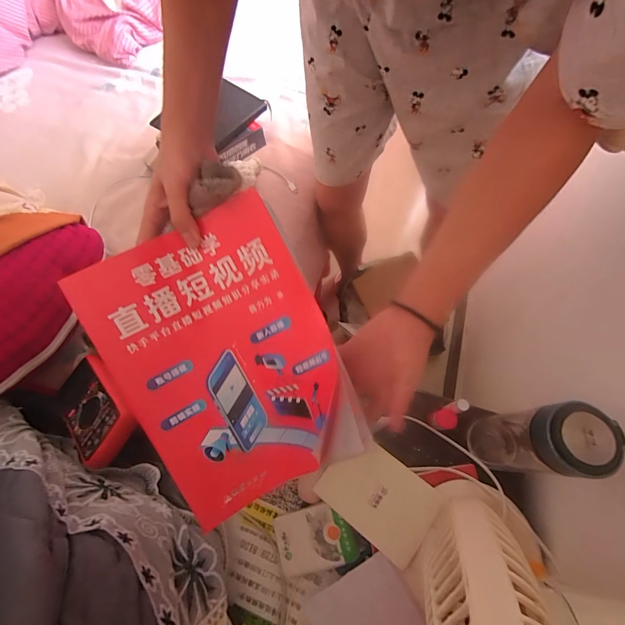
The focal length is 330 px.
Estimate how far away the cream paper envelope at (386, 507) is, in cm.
45.1
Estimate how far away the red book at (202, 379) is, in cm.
33.5
